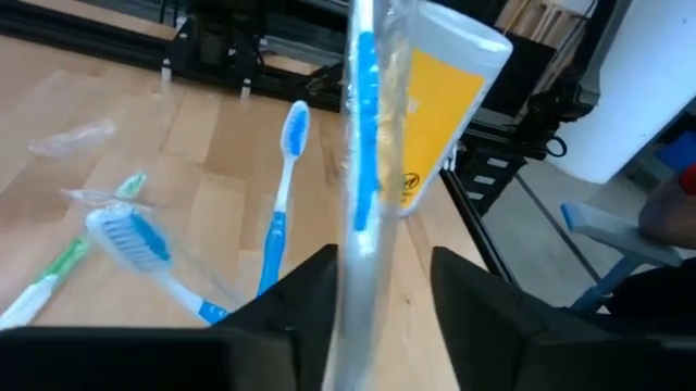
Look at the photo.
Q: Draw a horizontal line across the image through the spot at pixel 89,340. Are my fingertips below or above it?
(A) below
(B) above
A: B
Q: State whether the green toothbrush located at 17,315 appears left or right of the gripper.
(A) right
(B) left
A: B
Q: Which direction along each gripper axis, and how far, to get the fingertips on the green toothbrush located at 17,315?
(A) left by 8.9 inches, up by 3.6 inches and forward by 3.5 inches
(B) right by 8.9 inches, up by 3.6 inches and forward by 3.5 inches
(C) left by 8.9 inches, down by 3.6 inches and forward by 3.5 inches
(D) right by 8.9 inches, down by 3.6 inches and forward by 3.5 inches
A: C
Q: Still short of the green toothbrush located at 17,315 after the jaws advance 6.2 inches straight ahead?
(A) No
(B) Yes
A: A
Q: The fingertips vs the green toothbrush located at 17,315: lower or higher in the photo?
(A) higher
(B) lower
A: A
